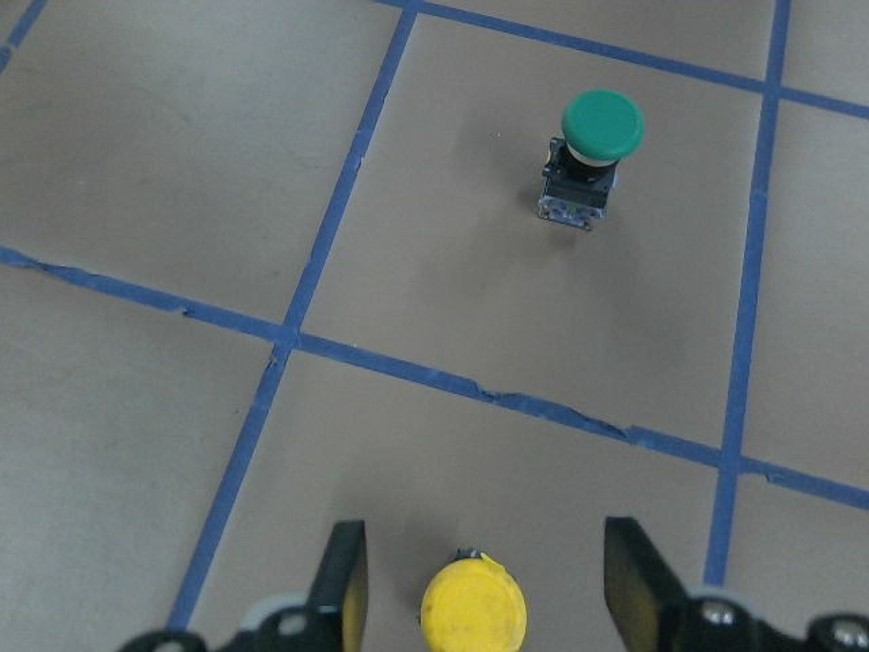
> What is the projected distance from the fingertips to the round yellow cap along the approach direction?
64 millimetres or so.
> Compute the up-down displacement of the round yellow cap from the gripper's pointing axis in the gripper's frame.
Estimate: 50 millimetres down.
